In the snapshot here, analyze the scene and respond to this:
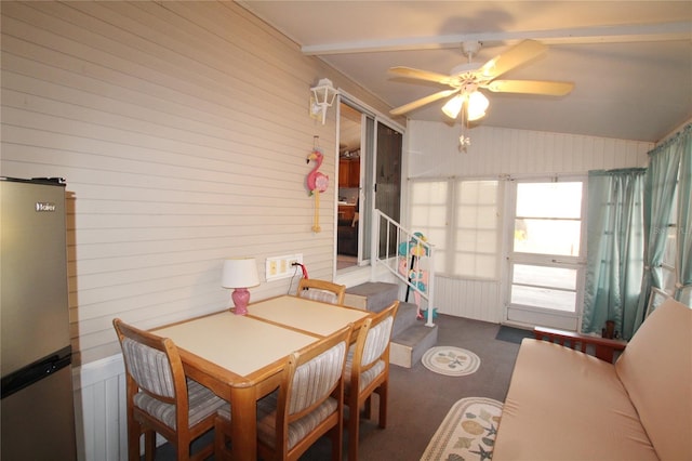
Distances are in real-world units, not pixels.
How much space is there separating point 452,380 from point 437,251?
2.35m

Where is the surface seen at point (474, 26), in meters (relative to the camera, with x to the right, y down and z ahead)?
(0.86, -1.36, 2.09)

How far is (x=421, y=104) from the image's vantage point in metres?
2.35

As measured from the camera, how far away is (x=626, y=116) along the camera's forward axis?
2.96 m

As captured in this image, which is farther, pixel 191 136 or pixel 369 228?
pixel 369 228

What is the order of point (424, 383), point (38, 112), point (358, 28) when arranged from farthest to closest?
point (424, 383) > point (358, 28) > point (38, 112)

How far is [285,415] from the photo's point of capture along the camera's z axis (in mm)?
1303

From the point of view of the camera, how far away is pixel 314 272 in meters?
3.12

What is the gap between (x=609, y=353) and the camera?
2.32 m

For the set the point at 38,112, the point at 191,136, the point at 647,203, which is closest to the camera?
the point at 38,112

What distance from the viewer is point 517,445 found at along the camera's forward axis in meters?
1.44

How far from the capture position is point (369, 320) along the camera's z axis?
169 centimetres

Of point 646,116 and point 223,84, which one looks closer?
point 223,84

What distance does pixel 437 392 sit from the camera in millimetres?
2662

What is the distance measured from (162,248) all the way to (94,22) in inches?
46.8

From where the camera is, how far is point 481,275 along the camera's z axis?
180 inches

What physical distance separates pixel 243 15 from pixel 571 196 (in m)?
4.19

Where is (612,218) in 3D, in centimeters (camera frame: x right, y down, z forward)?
(315, -15, 371)

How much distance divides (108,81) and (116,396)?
168 centimetres

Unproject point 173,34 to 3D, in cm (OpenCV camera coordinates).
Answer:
(-103, -117, 187)

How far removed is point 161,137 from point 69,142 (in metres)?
0.44

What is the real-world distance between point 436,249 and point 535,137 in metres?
2.03

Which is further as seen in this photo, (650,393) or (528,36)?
(528,36)
